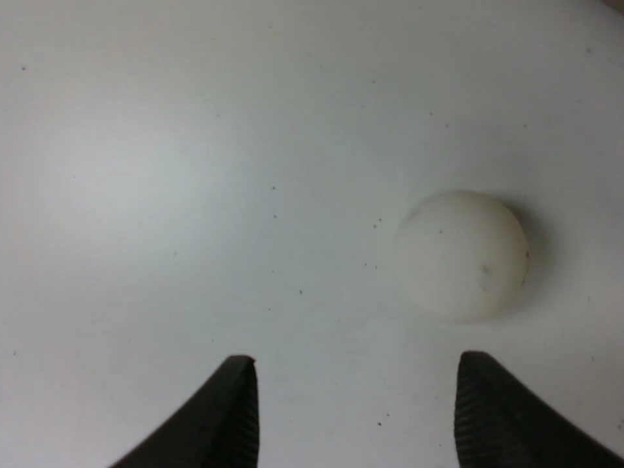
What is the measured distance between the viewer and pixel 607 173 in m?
0.184

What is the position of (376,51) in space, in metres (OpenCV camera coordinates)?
(0.021, -0.060, 0.194)

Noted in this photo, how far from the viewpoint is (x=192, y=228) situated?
0.204 meters

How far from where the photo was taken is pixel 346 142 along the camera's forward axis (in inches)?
7.72

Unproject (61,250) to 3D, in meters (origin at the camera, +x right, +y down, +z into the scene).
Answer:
(-0.088, 0.006, 0.211)

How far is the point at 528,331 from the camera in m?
0.189

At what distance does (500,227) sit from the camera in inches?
7.37

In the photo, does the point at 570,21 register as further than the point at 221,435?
Yes

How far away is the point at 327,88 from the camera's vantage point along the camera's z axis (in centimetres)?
19.7

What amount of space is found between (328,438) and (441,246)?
0.075 metres

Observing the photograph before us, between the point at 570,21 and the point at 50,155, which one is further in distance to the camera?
the point at 50,155

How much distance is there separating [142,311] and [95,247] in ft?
0.090

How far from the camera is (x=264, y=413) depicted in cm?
20.2

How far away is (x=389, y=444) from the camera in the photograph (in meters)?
0.196

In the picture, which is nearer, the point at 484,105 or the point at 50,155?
the point at 484,105

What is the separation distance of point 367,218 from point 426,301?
0.034 meters

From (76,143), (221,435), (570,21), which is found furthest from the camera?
(76,143)

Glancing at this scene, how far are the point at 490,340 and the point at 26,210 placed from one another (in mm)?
166

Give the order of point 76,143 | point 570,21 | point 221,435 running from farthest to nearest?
point 76,143
point 570,21
point 221,435

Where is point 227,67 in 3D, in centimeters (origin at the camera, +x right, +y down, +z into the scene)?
(-2.8, -5.6, 20.2)

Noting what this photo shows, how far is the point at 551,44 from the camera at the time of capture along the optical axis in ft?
0.610

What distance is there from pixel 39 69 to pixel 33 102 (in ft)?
0.038

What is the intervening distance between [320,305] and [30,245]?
0.104 metres
